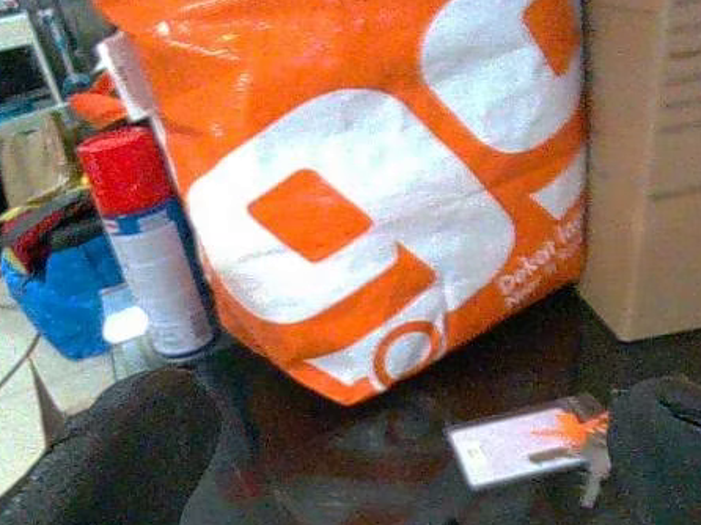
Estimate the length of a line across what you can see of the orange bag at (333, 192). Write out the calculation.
True size ~ 27.7 cm
Edges: (183, 192), (582, 192)
Size in pixels = 582 - 183 = 399 px
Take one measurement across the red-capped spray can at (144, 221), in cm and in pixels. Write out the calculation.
True size ~ 17.9 cm
Edges: (111, 133), (193, 351)
Size in pixels = sqrt((193 - 111)**2 + (351 - 133)**2) = 233 px
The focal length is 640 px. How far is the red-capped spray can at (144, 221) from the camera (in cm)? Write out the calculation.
Distance from the camera = focal length * true size / size in pixels = 640 * 17.9 / 233 = 49.2 cm
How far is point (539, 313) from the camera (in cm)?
51.8
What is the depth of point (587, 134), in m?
0.448
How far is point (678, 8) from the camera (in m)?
0.341
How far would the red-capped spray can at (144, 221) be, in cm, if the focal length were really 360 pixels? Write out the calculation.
Distance from the camera = focal length * true size / size in pixels = 360 * 17.9 / 233 = 27.7 cm
